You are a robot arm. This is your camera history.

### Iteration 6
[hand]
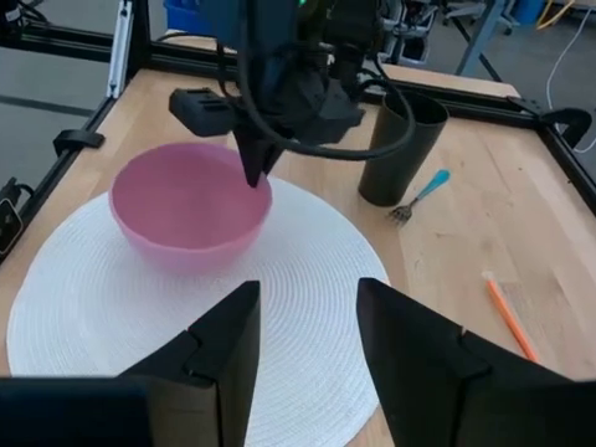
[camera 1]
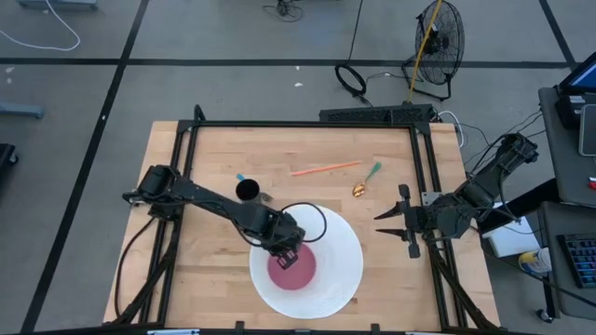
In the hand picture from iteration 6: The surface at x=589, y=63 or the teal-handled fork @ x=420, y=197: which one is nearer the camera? the teal-handled fork @ x=420, y=197
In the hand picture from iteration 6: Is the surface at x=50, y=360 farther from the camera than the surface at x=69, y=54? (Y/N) N

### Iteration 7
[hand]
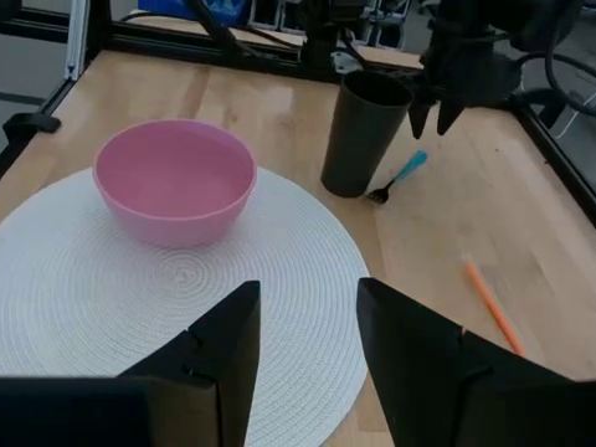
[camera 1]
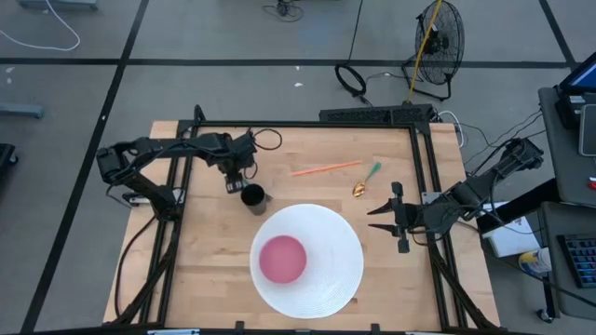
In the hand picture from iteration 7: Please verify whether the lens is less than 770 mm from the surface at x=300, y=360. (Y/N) Y
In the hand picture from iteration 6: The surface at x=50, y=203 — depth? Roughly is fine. about 437 mm
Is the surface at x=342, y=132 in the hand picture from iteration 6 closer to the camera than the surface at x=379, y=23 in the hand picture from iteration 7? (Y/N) Y
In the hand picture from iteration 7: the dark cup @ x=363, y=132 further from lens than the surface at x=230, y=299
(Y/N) Y
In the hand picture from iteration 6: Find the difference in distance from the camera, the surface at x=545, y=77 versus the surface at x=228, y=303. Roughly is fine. about 3099 mm
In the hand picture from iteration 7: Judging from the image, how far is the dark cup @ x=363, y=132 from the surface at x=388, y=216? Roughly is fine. about 109 mm
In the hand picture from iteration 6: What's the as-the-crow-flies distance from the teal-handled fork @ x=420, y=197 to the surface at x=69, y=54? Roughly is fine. about 635 mm
